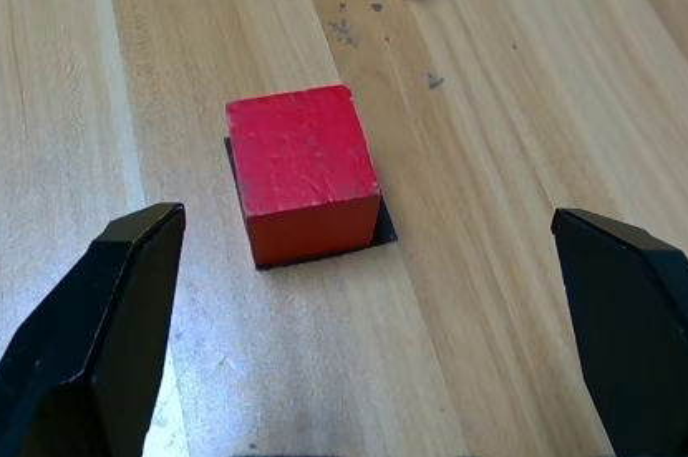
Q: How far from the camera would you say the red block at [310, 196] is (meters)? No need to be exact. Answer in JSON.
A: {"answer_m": 0.18}
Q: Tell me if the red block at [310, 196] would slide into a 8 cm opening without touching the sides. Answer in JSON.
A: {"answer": true}
